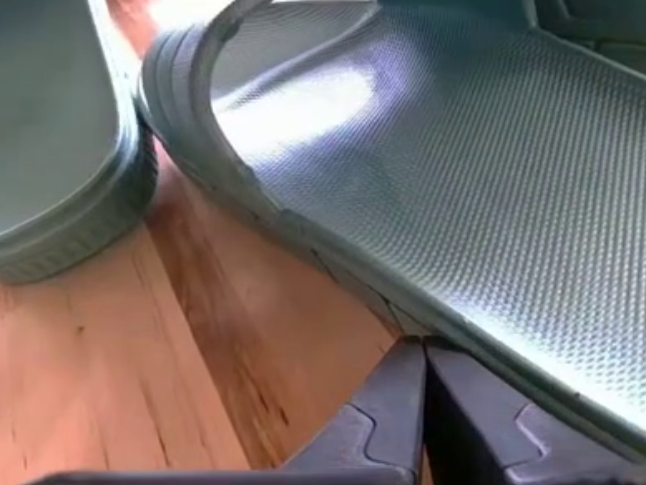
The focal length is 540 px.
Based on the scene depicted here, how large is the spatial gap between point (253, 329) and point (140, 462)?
0.041m

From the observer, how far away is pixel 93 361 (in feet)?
0.518

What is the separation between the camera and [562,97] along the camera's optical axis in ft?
0.471

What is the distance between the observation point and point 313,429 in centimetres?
12.1

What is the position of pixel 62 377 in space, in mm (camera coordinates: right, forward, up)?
(-73, 157, -38)

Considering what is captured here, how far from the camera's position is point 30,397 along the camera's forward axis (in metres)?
0.156

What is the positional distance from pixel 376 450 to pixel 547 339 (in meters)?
0.053

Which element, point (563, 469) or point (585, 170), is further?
point (585, 170)

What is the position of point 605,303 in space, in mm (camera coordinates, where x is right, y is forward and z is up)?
(56, 101, -12)

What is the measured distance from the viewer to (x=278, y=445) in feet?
0.397

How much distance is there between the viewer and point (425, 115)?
0.495ft

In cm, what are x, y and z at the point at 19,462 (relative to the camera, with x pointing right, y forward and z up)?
(-7.7, 14.2, -5.6)

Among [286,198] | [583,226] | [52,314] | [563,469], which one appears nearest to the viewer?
[563,469]

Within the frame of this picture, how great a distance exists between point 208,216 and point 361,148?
65 millimetres

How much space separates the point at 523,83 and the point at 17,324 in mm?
172

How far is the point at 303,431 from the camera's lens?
121 millimetres

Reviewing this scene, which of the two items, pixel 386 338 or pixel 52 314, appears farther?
pixel 52 314

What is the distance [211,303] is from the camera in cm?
15.8

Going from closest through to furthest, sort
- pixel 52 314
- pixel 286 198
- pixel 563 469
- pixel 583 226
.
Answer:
pixel 563 469 → pixel 583 226 → pixel 286 198 → pixel 52 314

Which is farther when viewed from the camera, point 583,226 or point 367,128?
point 367,128

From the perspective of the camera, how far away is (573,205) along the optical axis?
4.69 inches

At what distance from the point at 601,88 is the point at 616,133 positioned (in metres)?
0.019

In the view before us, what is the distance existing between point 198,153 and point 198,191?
51 mm
